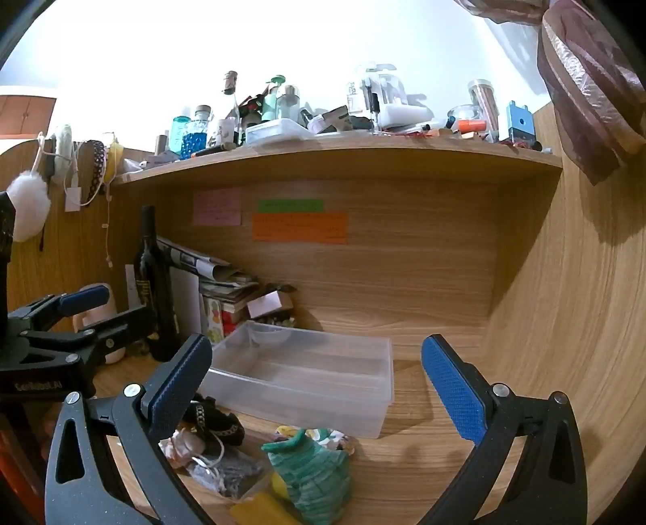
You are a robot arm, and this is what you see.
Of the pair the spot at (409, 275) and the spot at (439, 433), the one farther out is the spot at (409, 275).
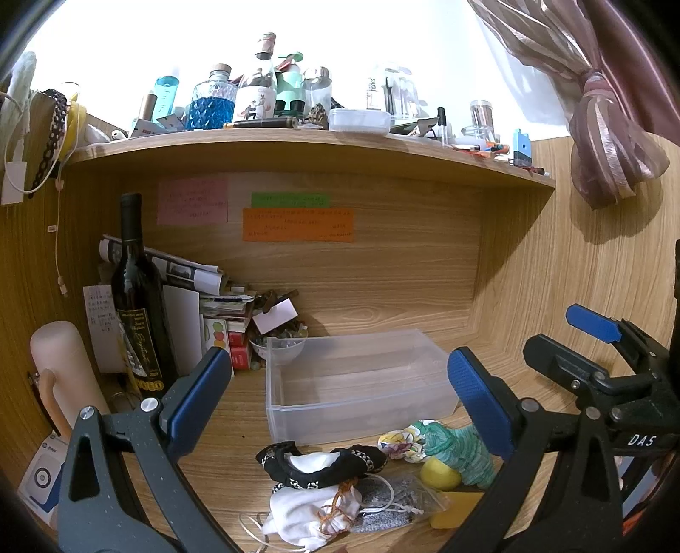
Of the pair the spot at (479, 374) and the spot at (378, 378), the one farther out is the spot at (378, 378).
